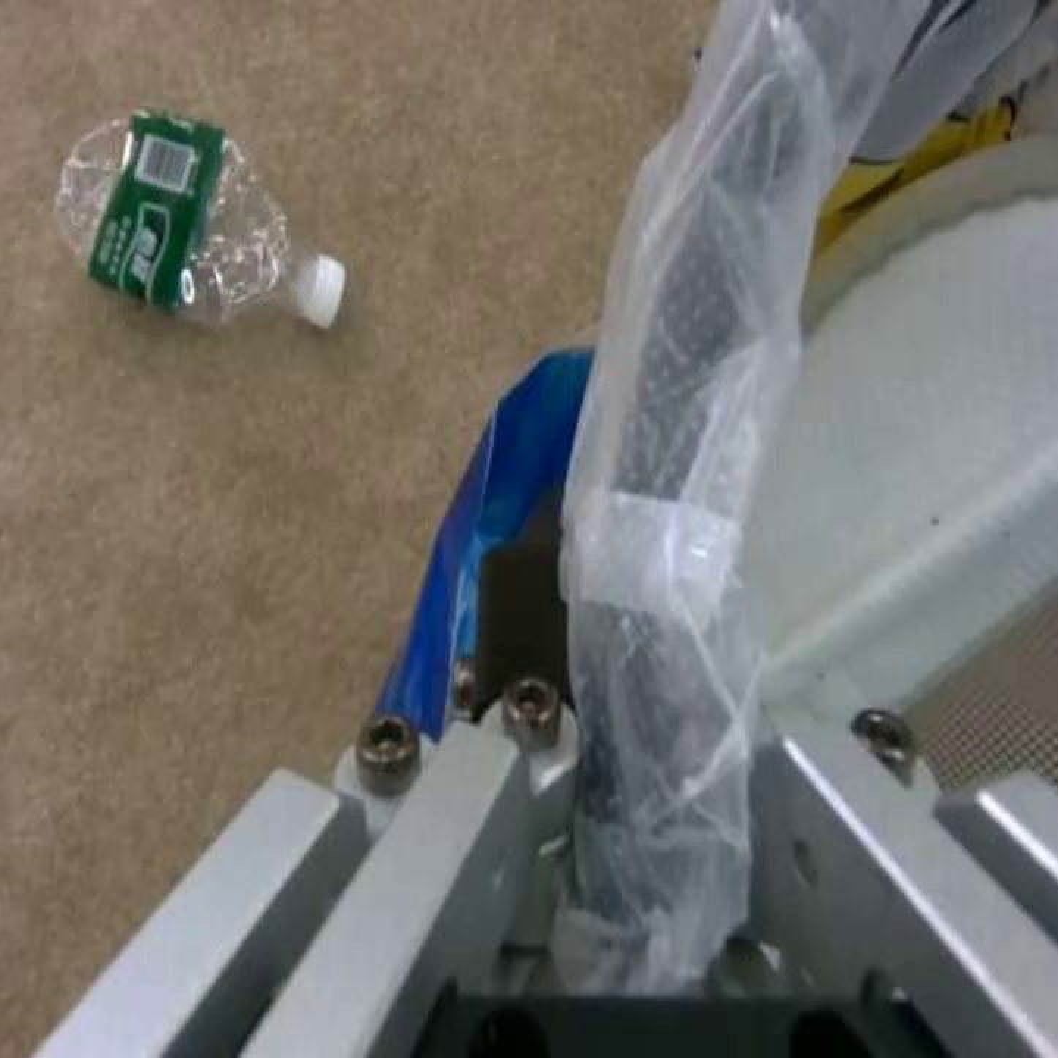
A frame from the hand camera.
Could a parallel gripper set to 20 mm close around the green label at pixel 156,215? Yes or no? no
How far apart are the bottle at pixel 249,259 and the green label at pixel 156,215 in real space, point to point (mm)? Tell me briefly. Around 52 mm.
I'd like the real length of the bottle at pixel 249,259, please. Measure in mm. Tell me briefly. I make the bottle at pixel 249,259 about 165 mm.
